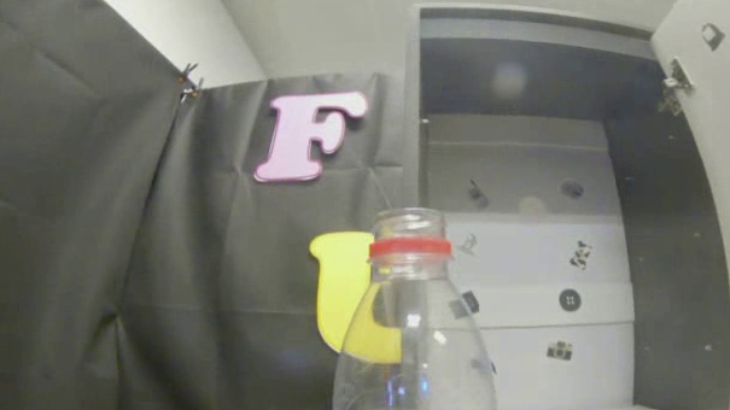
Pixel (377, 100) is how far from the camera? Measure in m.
about 1.15 m

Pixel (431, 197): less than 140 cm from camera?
yes

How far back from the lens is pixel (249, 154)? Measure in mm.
about 1062 mm

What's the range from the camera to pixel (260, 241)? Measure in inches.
about 35 in

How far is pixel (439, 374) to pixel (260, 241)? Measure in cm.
about 84 cm

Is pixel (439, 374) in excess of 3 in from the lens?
yes

